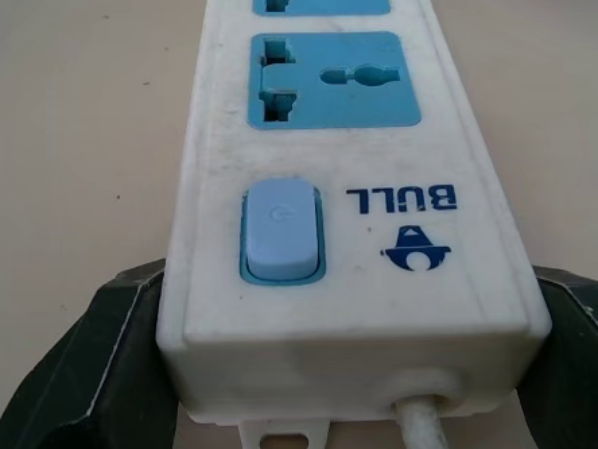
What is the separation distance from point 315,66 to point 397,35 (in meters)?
0.02

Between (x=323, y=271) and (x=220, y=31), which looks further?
(x=220, y=31)

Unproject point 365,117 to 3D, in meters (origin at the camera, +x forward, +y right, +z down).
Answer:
(0.094, 0.012, -0.019)

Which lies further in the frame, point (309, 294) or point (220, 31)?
point (220, 31)

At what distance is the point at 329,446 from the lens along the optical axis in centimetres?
9.9

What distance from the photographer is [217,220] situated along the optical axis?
0.08 m

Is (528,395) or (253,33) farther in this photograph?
(253,33)

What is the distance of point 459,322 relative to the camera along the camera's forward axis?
0.229 feet

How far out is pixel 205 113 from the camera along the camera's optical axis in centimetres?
9.5

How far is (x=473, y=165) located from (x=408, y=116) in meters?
0.01

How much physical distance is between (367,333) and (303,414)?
0.02 metres

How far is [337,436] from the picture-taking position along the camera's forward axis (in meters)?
0.10

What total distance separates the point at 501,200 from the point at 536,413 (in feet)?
0.11

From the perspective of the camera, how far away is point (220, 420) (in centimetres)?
8.4

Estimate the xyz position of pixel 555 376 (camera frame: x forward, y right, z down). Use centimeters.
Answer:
(7.4, 3.6, 2.1)

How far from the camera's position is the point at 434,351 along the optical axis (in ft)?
0.24

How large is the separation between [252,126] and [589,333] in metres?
0.06

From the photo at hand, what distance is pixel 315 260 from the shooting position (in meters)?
0.07

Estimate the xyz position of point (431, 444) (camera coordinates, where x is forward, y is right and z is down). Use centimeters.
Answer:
(7.6, 1.9, 3.2)

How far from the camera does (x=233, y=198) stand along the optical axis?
0.271 feet
